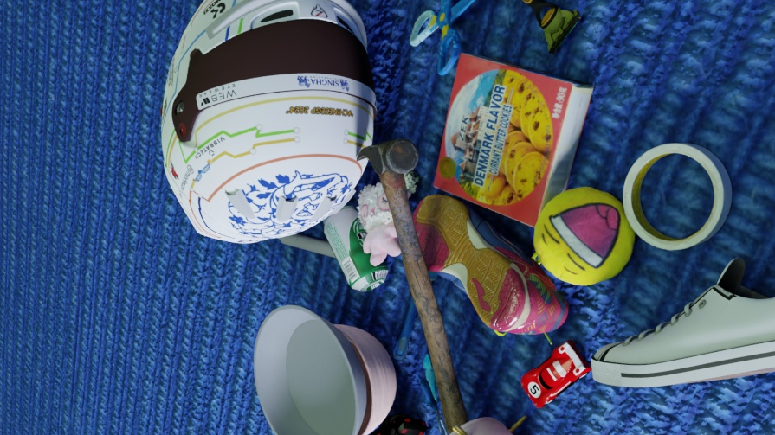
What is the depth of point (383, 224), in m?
0.909
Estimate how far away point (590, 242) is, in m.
0.730
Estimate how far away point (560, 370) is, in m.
0.811
